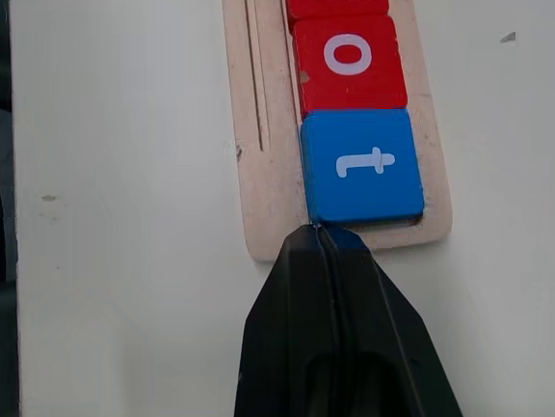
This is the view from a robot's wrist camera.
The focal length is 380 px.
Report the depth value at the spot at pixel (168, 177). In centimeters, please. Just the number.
11.9
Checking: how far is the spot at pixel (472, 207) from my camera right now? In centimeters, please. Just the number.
11.6
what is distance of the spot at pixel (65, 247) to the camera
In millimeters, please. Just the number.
117
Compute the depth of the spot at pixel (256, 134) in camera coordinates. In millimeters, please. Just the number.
111
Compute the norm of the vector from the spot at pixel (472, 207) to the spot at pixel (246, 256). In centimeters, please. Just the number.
7.1
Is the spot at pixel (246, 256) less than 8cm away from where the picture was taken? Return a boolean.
False
